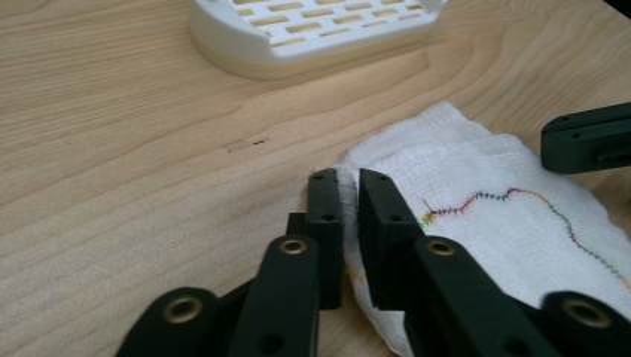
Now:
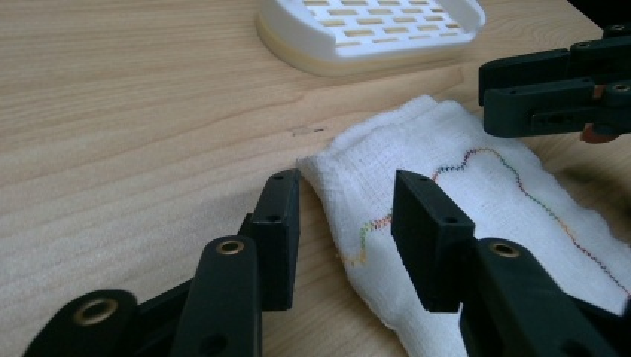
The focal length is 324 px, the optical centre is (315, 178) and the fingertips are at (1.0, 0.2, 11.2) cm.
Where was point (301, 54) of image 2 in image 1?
[236, 59]
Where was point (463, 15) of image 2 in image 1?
out of view
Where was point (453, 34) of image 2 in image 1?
[414, 16]
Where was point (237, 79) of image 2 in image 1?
[165, 95]
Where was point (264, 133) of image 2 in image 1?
[194, 153]
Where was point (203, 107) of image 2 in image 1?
[124, 132]
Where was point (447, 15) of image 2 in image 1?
out of view
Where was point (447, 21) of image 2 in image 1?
[407, 2]
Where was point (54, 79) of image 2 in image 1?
out of view
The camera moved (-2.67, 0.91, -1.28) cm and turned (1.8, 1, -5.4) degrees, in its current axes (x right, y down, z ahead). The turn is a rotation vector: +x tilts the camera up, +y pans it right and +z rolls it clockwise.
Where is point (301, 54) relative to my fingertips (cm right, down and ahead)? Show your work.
Same point in image 1: (236, 59)
Lens distortion: small
With the camera's turn undone = (236, 59) rotated by (-1.8, -1, 5.4) degrees = (242, 63)
Shift in x = 242 − 301 = -59 px
Pixels from centre = 242 − 315 = -73 px
Depth = (focal length × move right − pixels from centre × move ahead) / shift = (324 × (-2.67) − (-73) × (-1.28)) / (-59) = (-865.08 − 93.44) / (-59) = -958.52 / (-59) = 16.2 cm
Right of the camera = (x − centre x) × depth / focal length = (301 − 315) × 16.2 / 324 = -0.7 cm
Down from the camera = (y − centre y) × depth / focal length = (54 − 178) × 16.2 / 324 = -6.2 cm
Offset = (right, down, depth) − fingertips = (-0.7, -6.2, 16.2) − (1.0, 0.2, 11.2) = (-1.7, -6.4, 5.0) cm
Between the fingers? no
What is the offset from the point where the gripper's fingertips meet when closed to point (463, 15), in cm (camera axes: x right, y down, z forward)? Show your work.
Same point in image 1: out of view, so can't triangulate
Estimated depth ≈ 23.3 cm
Right of the camera ≈ 10.7 cm
Down from the camera ≈ -11.9 cm
Offset = (right, down, depth) − fingertips = (10.7, -11.9, 23.3) − (1.0, 0.2, 11.2) = (9.7, -12.1, 12.1) cm
Between the fingers? no
